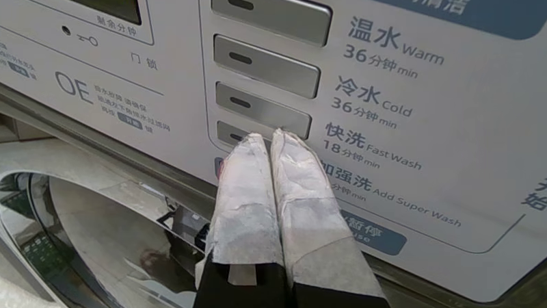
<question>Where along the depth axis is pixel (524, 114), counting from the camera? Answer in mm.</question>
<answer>99 mm.</answer>
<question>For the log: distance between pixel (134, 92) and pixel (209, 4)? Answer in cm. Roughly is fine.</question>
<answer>5 cm.</answer>
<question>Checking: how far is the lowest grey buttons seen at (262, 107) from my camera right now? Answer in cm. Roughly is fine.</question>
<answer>12 cm.</answer>
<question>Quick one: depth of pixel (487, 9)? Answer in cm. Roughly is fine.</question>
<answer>9 cm.</answer>
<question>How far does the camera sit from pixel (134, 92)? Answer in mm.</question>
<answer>141 mm.</answer>
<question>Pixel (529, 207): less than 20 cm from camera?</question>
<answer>Yes.</answer>
